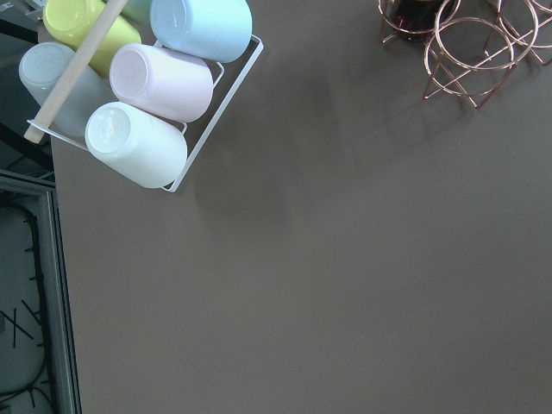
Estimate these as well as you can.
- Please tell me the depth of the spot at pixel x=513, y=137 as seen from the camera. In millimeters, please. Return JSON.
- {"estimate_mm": 454}
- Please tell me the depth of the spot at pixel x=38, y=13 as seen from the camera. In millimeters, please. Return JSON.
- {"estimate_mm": 559}
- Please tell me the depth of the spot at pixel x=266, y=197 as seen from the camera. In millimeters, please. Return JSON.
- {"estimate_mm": 499}
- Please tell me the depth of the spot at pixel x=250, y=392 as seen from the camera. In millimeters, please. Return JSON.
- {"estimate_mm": 476}
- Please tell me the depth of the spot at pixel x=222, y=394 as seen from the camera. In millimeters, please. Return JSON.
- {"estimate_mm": 482}
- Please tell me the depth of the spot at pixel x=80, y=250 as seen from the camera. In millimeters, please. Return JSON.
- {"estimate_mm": 535}
